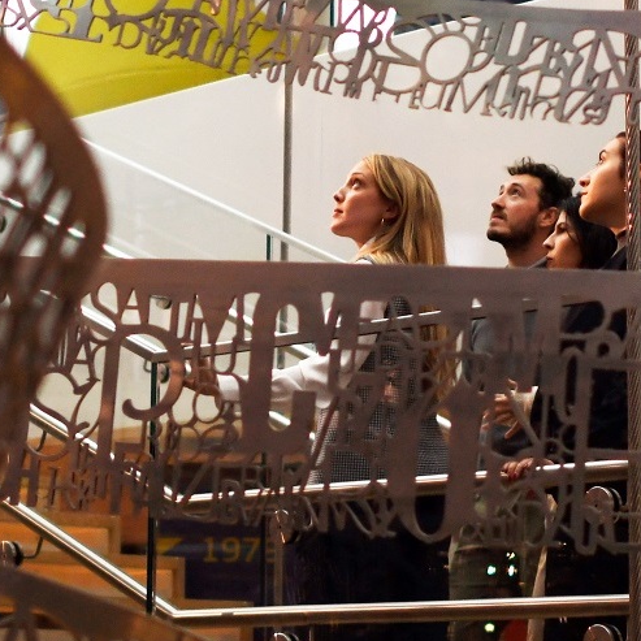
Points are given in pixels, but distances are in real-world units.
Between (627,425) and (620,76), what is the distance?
62cm

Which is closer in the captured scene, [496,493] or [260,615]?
[496,493]

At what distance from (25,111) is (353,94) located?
4.12 ft

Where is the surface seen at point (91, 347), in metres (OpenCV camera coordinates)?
(-0.25, 0.03, 1.83)

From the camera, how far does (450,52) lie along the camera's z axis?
498 cm

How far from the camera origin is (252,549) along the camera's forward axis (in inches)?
106

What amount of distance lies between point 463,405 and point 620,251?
0.69 m

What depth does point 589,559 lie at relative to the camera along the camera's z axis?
7.29 feet

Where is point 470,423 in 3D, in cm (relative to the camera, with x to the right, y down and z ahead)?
(16, 11, 178)

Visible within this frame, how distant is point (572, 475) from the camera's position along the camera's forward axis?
72.9 inches

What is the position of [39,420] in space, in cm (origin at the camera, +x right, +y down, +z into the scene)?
(-46, 16, 271)

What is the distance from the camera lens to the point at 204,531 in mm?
2618

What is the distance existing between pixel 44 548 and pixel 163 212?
1.69 m

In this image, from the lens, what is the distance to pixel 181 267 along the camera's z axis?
1.81 m

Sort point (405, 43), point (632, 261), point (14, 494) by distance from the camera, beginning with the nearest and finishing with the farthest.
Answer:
point (14, 494) → point (632, 261) → point (405, 43)

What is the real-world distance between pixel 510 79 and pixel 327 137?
2837 millimetres

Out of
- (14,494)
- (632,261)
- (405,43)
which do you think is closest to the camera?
(14,494)

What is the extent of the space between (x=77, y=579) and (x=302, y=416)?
1.66 m

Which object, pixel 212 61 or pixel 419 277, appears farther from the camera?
pixel 212 61

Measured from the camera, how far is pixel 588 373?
1856 millimetres

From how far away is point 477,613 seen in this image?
2267 millimetres

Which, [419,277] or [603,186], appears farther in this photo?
[603,186]

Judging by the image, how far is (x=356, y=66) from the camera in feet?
8.16
